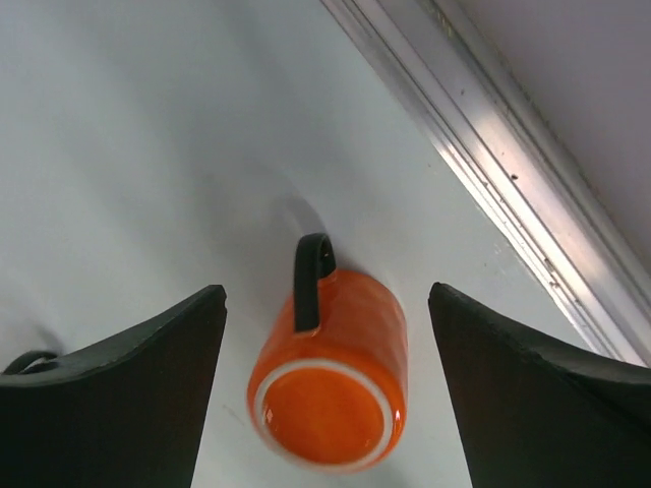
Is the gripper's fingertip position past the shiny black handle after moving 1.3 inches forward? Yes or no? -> no
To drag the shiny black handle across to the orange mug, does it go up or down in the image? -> down
